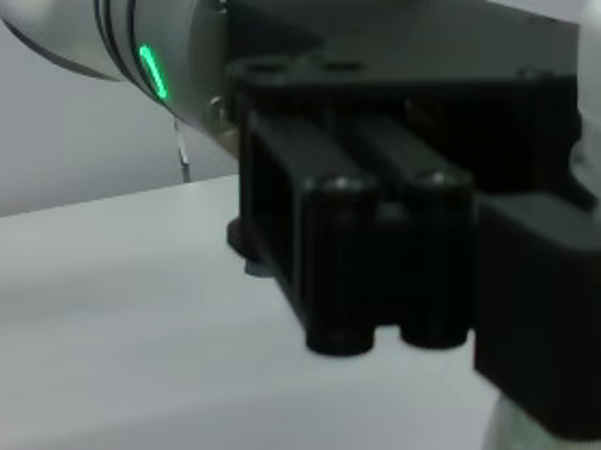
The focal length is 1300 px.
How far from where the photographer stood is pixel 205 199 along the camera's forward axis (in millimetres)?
797

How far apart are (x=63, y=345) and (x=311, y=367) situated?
0.128m

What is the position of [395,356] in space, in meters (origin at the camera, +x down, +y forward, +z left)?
(0.057, 0.571, -0.041)

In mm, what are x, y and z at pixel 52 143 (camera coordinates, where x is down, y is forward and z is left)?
(-53, 838, 158)

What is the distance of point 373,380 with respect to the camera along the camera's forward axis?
553 mm

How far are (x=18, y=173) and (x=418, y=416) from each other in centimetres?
40.6

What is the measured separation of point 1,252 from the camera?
0.755 m

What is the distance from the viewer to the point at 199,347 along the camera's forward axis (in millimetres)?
604

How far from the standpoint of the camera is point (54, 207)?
819mm

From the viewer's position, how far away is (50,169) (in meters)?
0.842

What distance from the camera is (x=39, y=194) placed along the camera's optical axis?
33.22 inches

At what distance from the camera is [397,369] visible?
22.00 inches

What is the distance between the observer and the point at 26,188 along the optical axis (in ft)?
2.761

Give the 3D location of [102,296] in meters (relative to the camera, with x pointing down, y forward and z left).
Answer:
(0.036, 0.674, 0.101)
